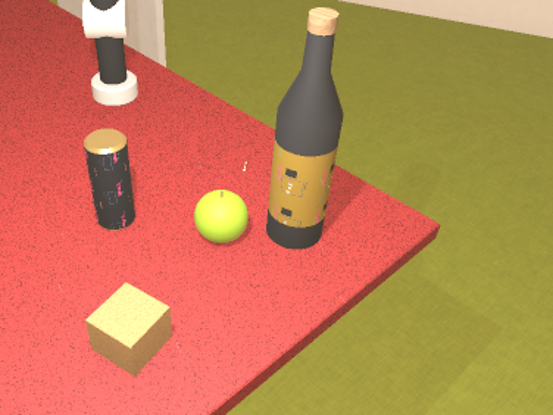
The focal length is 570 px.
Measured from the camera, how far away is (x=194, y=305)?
2.222 feet

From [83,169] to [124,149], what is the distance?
0.648 ft

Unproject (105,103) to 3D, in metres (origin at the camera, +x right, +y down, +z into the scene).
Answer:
(-0.304, -0.182, 0.994)

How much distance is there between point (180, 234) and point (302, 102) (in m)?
0.254

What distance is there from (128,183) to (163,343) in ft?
0.719

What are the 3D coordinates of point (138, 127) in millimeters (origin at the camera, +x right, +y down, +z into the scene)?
(-234, -135, 956)

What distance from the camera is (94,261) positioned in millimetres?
717

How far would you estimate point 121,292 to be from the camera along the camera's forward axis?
0.615 metres

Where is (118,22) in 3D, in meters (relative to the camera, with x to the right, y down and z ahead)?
(-0.256, -0.296, 0.912)

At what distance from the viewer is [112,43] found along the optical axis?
37.06 inches

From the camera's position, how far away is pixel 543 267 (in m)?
2.131

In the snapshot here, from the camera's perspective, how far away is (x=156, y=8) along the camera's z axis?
195.9cm

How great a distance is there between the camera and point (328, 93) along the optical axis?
63.8 cm

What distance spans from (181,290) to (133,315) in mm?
107

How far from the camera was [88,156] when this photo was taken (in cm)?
68.5

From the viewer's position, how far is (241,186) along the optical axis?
85.7 centimetres
